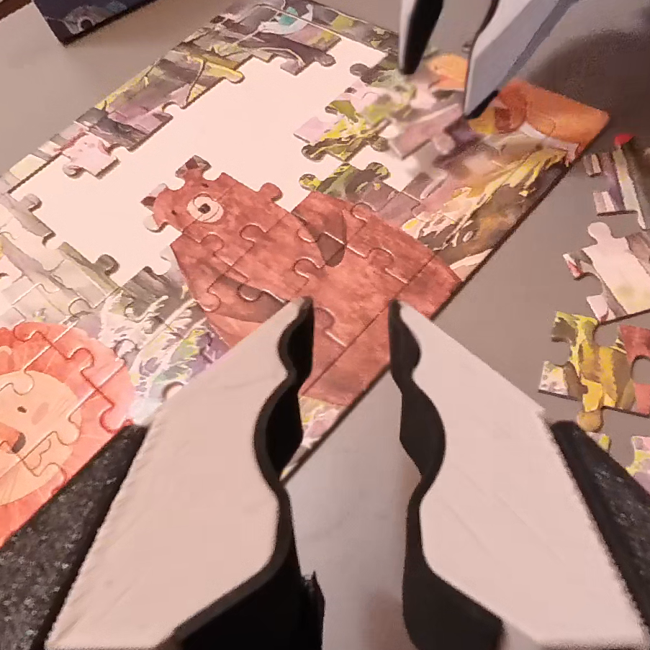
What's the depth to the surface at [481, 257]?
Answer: 21.5 centimeters
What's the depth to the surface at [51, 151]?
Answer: 29.9 centimeters
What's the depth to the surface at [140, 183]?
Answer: 27.5 centimeters
